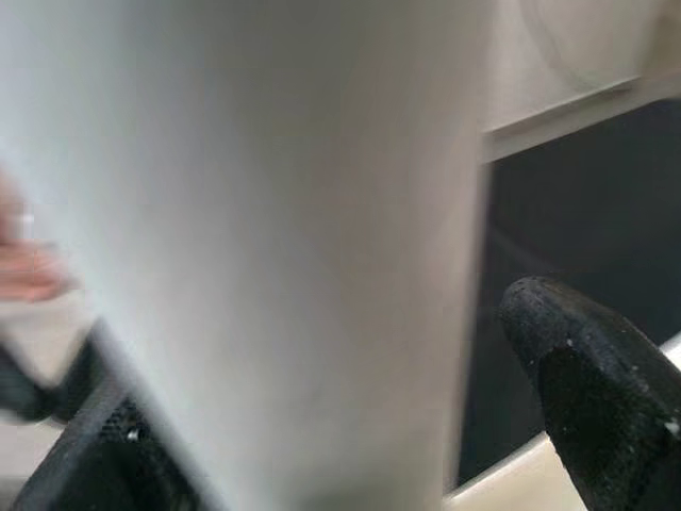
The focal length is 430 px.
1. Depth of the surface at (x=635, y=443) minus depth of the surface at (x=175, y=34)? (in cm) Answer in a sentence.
The surface at (x=635, y=443) is more remote from the camera than the surface at (x=175, y=34) by 2.1cm.
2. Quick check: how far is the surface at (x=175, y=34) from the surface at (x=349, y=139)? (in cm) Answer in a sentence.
A string stretched from the surface at (x=175, y=34) to the surface at (x=349, y=139) would measure 1.9cm.
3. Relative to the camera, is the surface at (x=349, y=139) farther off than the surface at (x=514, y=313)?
No.
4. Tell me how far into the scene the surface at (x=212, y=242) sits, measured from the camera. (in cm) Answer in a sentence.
The camera sees the surface at (x=212, y=242) at a depth of 4.5cm.
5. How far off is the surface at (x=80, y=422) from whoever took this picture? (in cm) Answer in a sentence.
From the viewpoint of this photo, the surface at (x=80, y=422) is 6.5cm away.
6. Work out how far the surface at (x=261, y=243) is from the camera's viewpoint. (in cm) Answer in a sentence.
The surface at (x=261, y=243) has a depth from the camera of 4.5cm.
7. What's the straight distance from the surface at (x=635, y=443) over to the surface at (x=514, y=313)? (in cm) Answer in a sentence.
The distance separating the surface at (x=635, y=443) and the surface at (x=514, y=313) is roughly 3.2cm.
